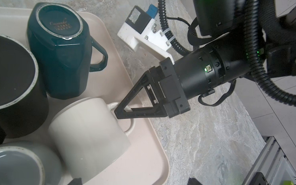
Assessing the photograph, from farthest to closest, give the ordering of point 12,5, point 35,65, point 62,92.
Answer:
1. point 12,5
2. point 62,92
3. point 35,65

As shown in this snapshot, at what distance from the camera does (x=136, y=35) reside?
20.2 centimetres

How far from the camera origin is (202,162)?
0.32 metres

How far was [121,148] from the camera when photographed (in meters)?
0.16

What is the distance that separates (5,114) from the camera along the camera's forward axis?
0.11 m

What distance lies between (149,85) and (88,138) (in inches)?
4.09

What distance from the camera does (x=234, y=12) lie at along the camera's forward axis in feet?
0.53

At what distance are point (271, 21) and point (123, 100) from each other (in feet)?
0.61

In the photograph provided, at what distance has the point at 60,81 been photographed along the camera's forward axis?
0.17 m

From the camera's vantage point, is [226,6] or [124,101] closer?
[226,6]

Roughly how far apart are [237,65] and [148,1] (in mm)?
423

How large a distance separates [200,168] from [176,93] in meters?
0.23

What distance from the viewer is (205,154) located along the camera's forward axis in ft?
1.08

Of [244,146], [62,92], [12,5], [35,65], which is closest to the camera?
[35,65]

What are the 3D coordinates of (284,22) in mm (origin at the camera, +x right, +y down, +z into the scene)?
(139, -66, 159)

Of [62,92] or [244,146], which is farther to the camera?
[244,146]

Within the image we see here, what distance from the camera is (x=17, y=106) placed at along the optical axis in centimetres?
11.2

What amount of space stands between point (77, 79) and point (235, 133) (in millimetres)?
467

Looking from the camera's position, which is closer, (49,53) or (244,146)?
(49,53)

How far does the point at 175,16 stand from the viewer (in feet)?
1.78

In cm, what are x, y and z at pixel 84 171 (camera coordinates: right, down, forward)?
(-7.4, 8.6, 14.1)

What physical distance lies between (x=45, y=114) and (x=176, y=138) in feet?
0.84

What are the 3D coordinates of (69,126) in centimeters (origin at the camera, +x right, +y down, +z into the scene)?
(-9.0, 3.6, 14.3)
